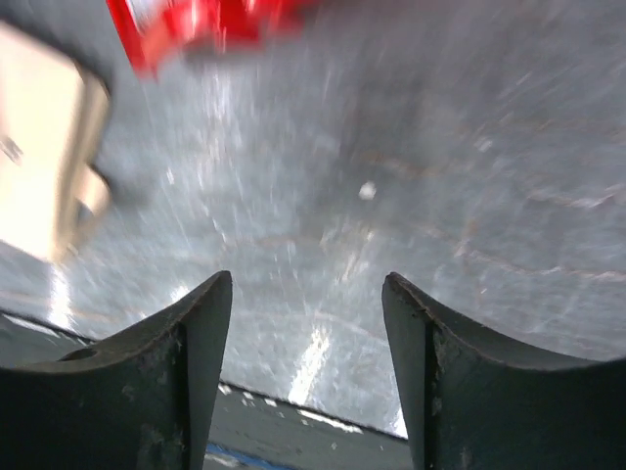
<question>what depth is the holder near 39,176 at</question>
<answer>Its depth is about 18.2 centimetres.</answer>
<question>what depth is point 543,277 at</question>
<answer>Its depth is about 19.5 centimetres.</answer>
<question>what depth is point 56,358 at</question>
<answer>Its depth is about 25.5 centimetres.</answer>
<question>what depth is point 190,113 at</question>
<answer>Its depth is about 17.9 centimetres.</answer>
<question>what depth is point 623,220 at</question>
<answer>Its depth is about 17.9 centimetres.</answer>
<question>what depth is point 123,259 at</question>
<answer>Its depth is about 21.7 centimetres.</answer>
